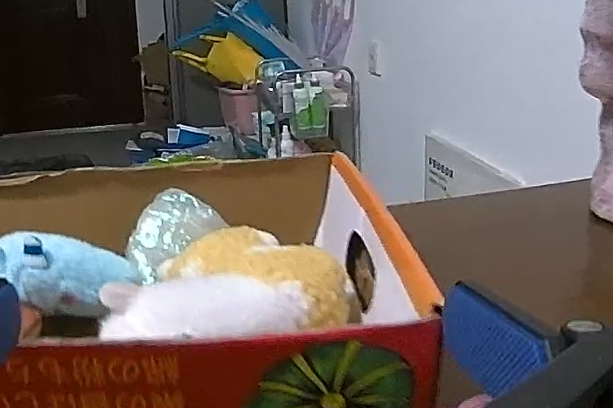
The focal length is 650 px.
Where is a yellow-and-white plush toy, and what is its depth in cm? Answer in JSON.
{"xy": [249, 252], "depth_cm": 29.6}
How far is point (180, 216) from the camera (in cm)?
35.6
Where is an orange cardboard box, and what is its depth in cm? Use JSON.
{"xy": [351, 390], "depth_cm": 20.3}
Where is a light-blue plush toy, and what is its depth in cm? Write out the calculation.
Pixel: (55, 272)
Opposite edges: (45, 314), (73, 238)
Span in the image = √((73 - 45)² + (314 - 238)²) = 81 px
Actual span ≈ 4.1 cm
Distance from the camera = focal length × actual span / span in the image = 650 × 4.1 / 81 = 32.9 cm
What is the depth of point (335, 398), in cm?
20.4
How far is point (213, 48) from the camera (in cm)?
262.9
